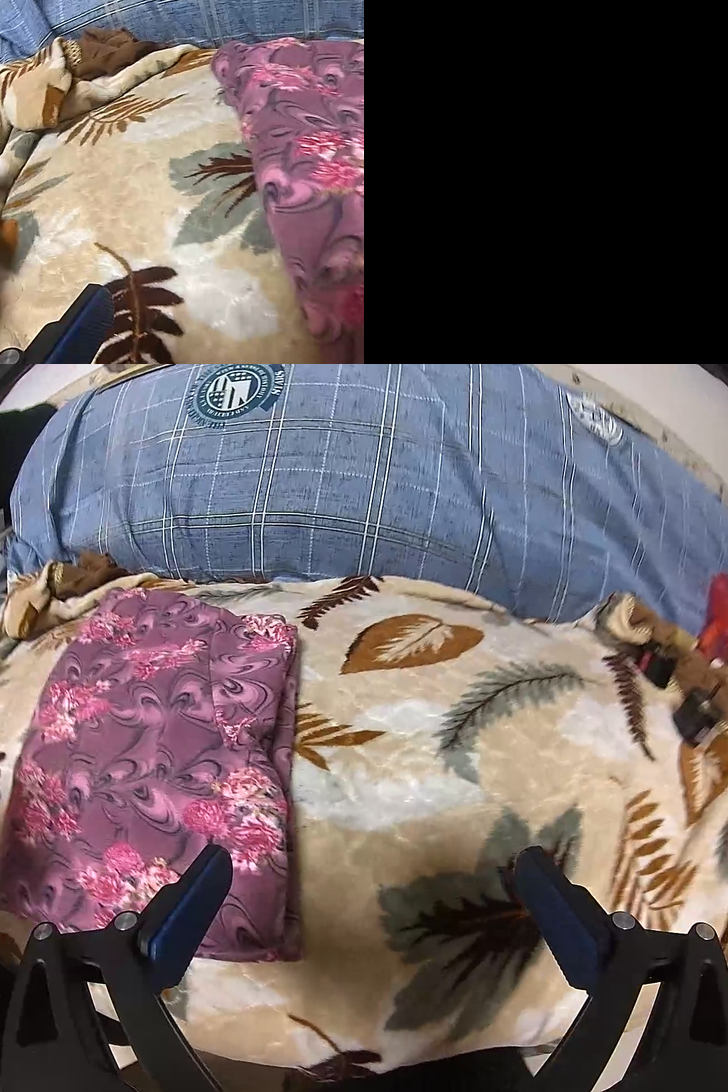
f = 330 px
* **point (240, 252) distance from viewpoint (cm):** 18.2
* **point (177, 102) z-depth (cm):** 32.7
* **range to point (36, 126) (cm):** 32.5
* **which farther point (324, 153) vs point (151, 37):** point (151, 37)
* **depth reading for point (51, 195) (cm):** 26.7
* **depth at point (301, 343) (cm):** 13.6
